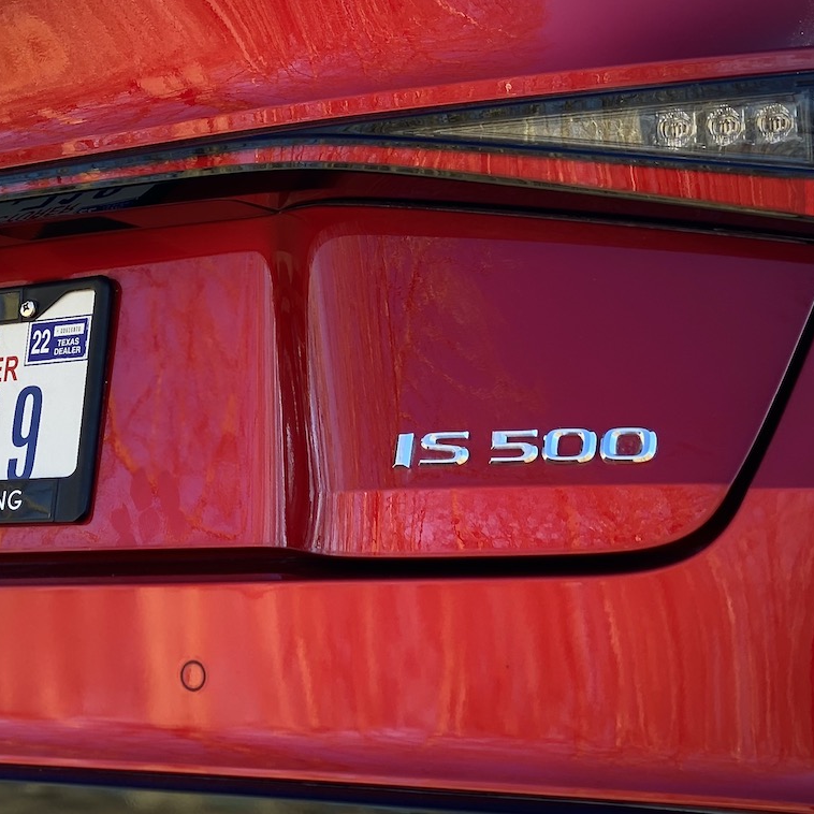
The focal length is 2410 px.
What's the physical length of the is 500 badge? about 0.19 meters
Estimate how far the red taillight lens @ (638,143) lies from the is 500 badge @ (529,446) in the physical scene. about 0.23 meters
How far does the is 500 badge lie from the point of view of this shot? about 1.72 meters
